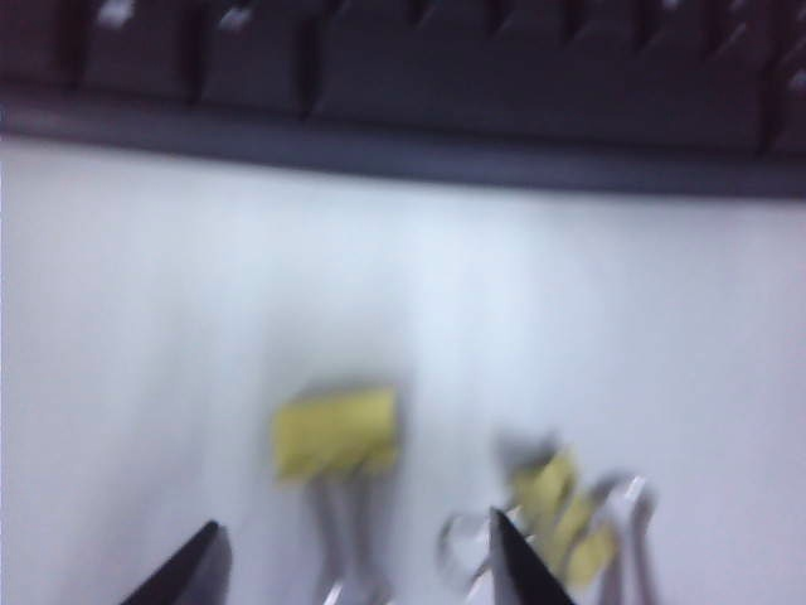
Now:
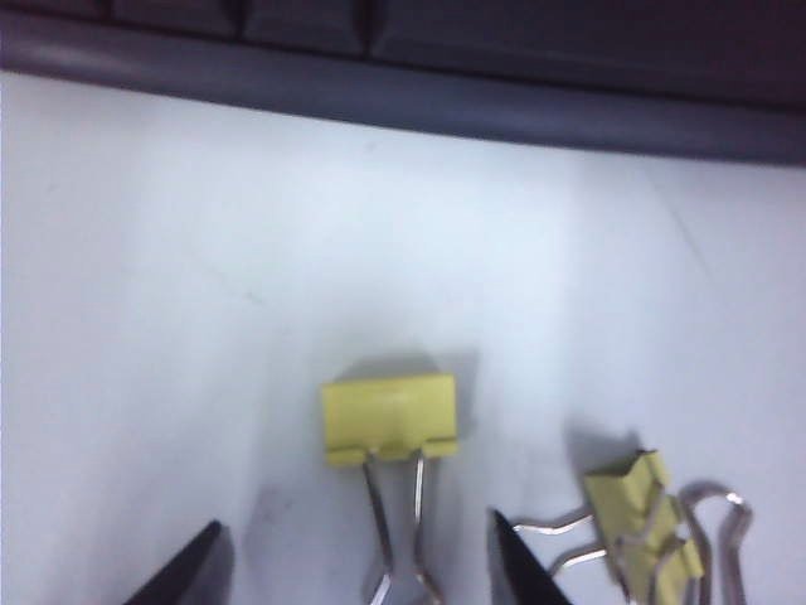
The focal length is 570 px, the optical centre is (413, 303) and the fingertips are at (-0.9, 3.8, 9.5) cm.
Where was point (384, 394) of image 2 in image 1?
[335, 407]
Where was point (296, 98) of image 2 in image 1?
[249, 151]
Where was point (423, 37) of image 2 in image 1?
[357, 97]
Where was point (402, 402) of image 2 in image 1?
[350, 415]
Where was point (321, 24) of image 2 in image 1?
[269, 88]
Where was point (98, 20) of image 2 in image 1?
[70, 86]
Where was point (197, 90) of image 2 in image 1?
[162, 145]
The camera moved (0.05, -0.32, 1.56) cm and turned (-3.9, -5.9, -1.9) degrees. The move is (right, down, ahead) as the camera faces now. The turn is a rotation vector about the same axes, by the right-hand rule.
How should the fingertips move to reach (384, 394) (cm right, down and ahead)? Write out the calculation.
Match in image 1: (335, 407)
Lens distortion: small
Without the rotation = (335, 407) rotated by (3.9, 5.9, 1.9) degrees = (392, 365)
Disparity in y = 365 - 394 = -29 px
Pixels from centre = 365 - 303 = 62 px
Depth = (focal length * move down - pixels from centre * move ahead) / disparity = (570 * (-0.32) - 62 * 1.56) / (-29) = (-182.4 - 96.72) / (-29) = -279.12 / (-29) = 9.6 cm
Right of the camera = (x - centre x) * depth / focal length = (384 - 413) * 9.6 / 570 = -0.5 cm
Down from the camera = (y - centre y) * depth / focal length = (394 - 303) * 9.6 / 570 = 1.5 cm
From the fingertips = (right, down, depth) - fingertips = (-0.5, 1.5, 9.6) - (-0.9, 3.8, 9.5) = (0.4, -2.3, 0.1) cm
Is that point where the fingertips would close? no
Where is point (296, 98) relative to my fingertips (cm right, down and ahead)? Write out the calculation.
Match in image 1: (249, 151)
Lens distortion: small
Without the rotation = (249, 151) rotated by (3.9, 5.9, 1.9) degrees = (314, 108)
Disparity in x = 314 - 296 = 18 px
Pixels from centre = 314 - 413 = -99 px
Depth = (focal length * move right - pixels from centre * move ahead) / disparity = (570 * 0.05 - (-99) * 1.56) / 18 = (28.5 - (-154.44)) / 18 = 182.94 / 18 = 10.2 cm
Right of the camera = (x - centre x) * depth / focal length = (296 - 413) * 10.2 / 570 = -2.1 cm
Down from the camera = (y - centre y) * depth / focal length = (98 - 303) * 10.2 / 570 = -3.7 cm
From the fingertips = (right, down, depth) - fingertips = (-2.1, -3.7, 10.2) - (-0.9, 3.8, 9.5) = (-1.2, -7.5, 0.7) cm
Is that point where the fingertips would close? no
